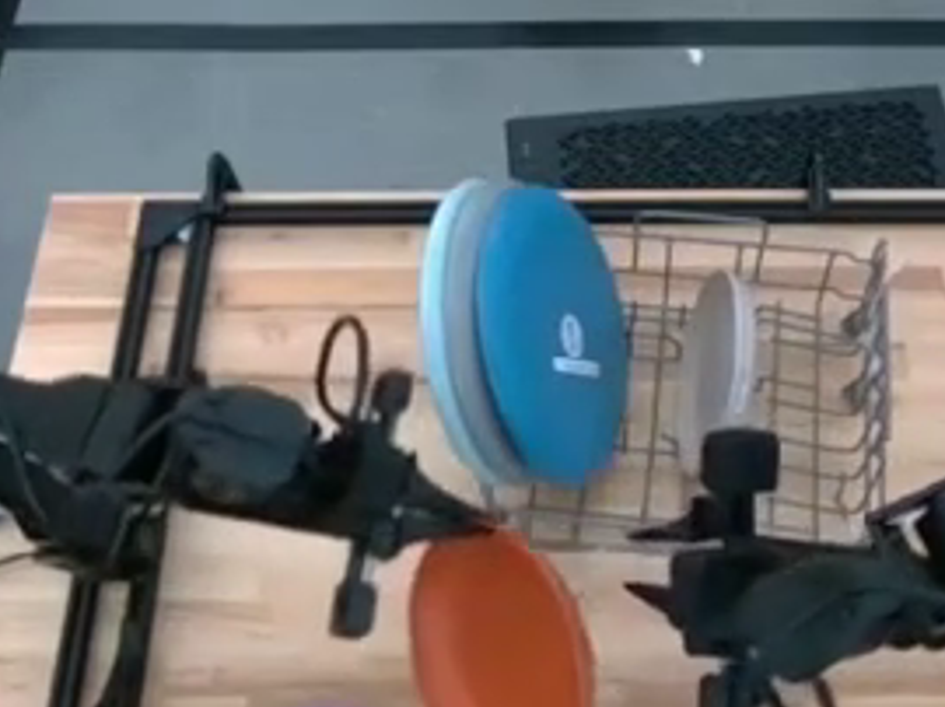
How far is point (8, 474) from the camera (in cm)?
86.1
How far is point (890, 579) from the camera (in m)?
0.587
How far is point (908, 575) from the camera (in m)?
0.604
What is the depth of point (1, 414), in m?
0.688
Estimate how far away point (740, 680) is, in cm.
69.2
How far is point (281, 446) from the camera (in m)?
0.650
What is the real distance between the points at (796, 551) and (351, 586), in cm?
28.2
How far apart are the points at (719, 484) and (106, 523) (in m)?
0.526
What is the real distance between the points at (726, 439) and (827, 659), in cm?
16.7
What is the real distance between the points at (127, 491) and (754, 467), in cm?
38.5
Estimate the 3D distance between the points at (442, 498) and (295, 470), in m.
0.104
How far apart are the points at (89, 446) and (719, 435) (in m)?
0.388
